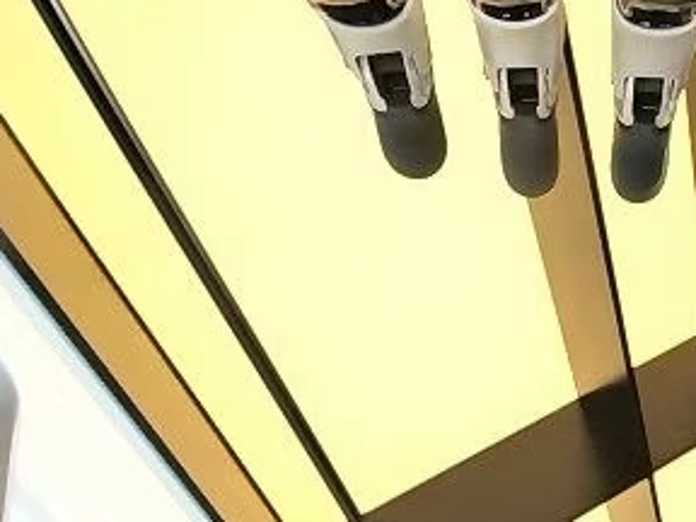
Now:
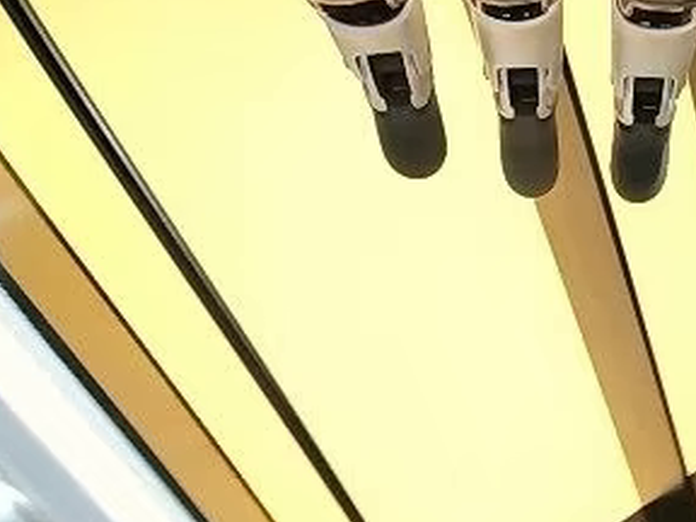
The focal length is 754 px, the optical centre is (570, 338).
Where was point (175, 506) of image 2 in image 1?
[33, 300]
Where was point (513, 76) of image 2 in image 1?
on the gripper
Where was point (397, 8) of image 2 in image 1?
on the gripper
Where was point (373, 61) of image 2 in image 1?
on the gripper
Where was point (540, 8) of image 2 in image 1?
on the gripper
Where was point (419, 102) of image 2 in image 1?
on the gripper
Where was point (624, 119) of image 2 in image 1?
on the gripper
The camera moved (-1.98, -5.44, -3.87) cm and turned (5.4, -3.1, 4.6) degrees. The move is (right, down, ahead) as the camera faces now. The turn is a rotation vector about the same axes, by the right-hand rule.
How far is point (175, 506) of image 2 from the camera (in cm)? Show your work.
In image 1: (33, 300)
Lens distortion: small
Without the rotation = (33, 300) rotated by (-5.4, 3.1, -4.6) degrees = (93, 411)
Parallax in y = 411 − 506 = -95 px
Pixels from centre = 411 − 338 = 73 px
Depth = (focal length × move down − pixels from centre × move ahead) ÷ parallax = (754 × (-5.44) − 73 × (-3.87)) ÷ (-95) = (-4101.76 − (-282.51)) ÷ (-95) = -3819.25 ÷ (-95) = 40.2 cm
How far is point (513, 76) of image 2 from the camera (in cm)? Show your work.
In image 1: it moves with the camera, so can't triangulate
Depth ≈ 15.5 cm
